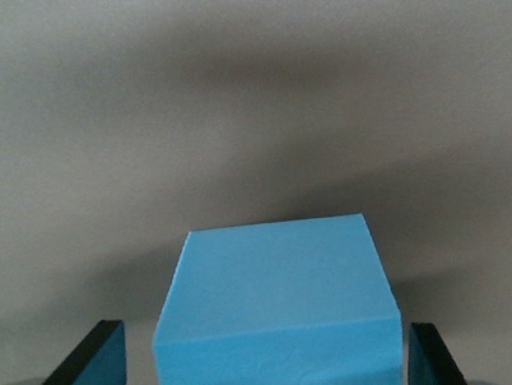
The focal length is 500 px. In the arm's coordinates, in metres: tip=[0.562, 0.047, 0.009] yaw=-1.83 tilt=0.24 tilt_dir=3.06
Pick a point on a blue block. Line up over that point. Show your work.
Blue block: at (277, 346)
Where the gripper would land: (268, 333)
Error right in the picture: about 0.003 m
Error up in the picture: about 0.028 m (as if seen from straight overhead; perspective puts the point's pixel below the landing spot)
Picture right, in the arm's axes = (cos(yaw), sin(yaw)) = (cos(-1.83), sin(-1.83)) = (-0.256, -0.967)
Picture up, in the arm's axes = (-sin(yaw), cos(yaw)) = (0.967, -0.256)
Move = error right * picture right + error up * picture up = 0.003 * (-0.256, -0.967) + 0.028 * (0.967, -0.256) = (0.026, -0.010) m
Goal = tip + move = (0.562, 0.047) + (0.026, -0.010) = (0.588, 0.037) m
Distance to move = sqrt(0.026^2 + (-0.010)^2) = 0.028 m
Lined up to begin with (within 0.02 m)? 0.028 >= 0.02, so no
